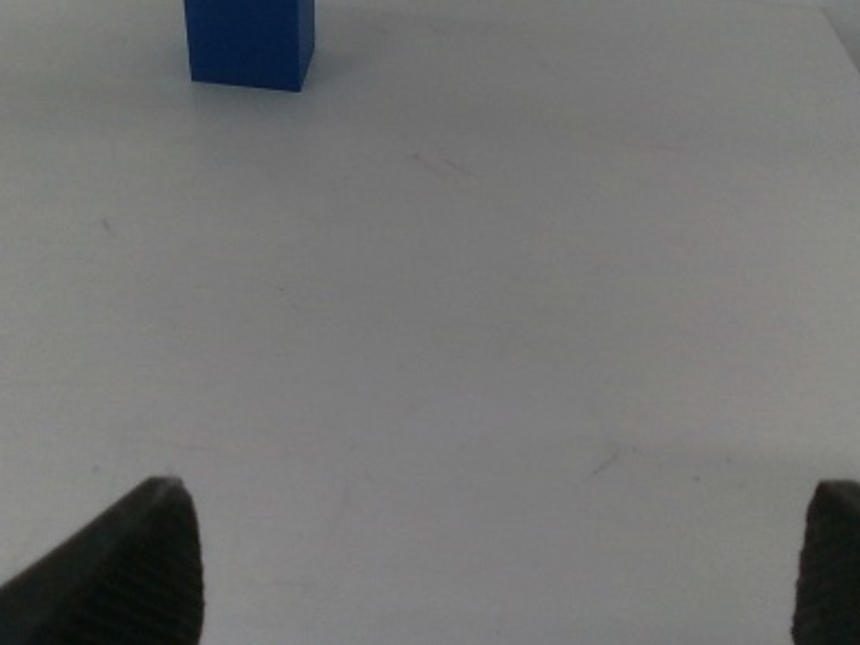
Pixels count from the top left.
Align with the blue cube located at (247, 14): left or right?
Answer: I'd say left.
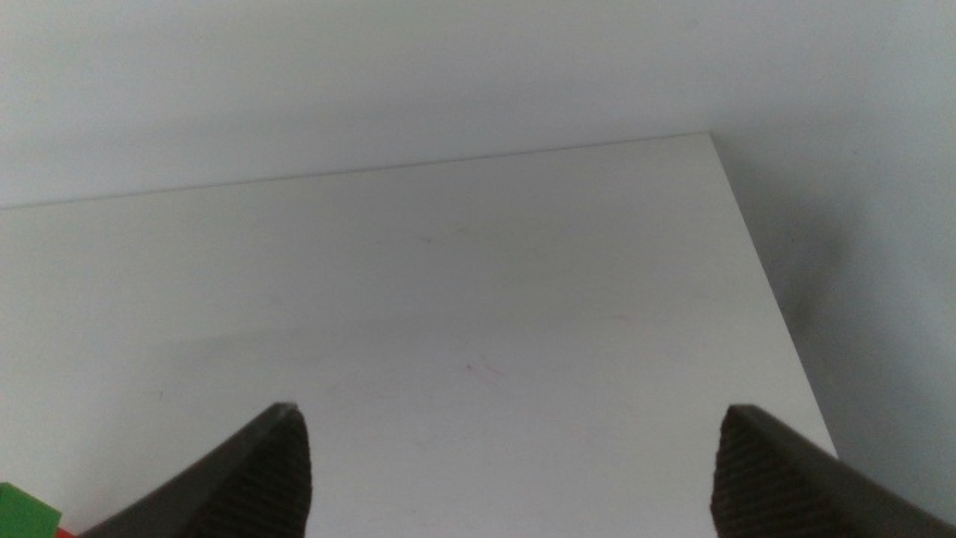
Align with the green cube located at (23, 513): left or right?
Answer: I'd say left.
